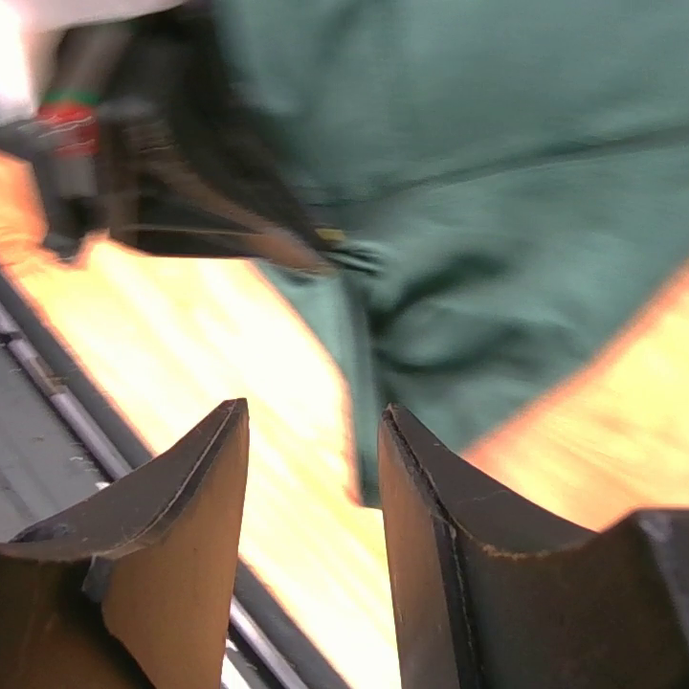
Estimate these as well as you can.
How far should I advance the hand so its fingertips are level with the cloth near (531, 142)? ~12 centimeters.
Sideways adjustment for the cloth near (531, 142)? 8 centimeters right.
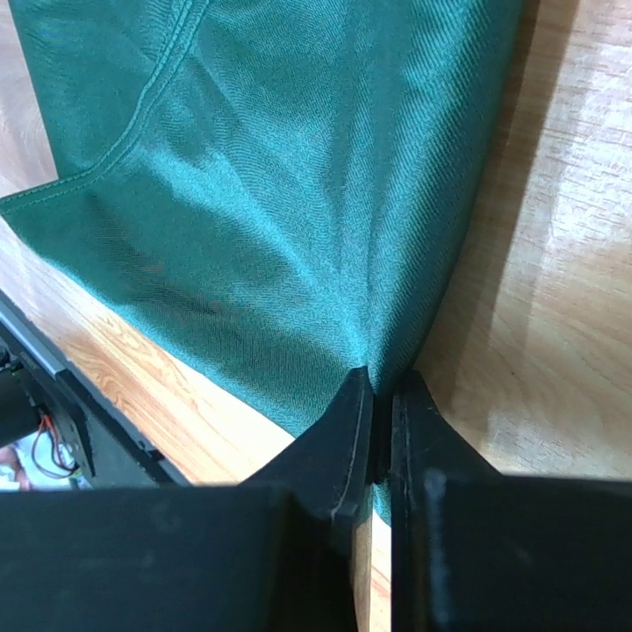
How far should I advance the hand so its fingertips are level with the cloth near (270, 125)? ~5 centimeters.
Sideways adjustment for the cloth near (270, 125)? 3 centimeters left.
